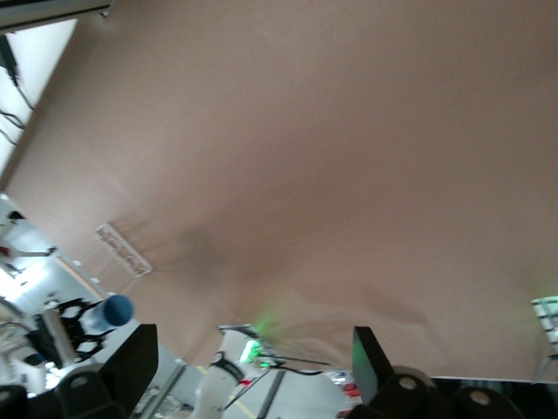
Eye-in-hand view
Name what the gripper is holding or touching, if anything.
nothing
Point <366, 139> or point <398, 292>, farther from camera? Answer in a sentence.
Point <398, 292>, it's more distant.
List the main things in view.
black gripper fingers, white robot arm, cables, blue round cap, large tan surface
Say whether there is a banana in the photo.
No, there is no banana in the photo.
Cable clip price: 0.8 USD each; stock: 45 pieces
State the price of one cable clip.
0.8 USD
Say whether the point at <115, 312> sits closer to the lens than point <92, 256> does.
yes
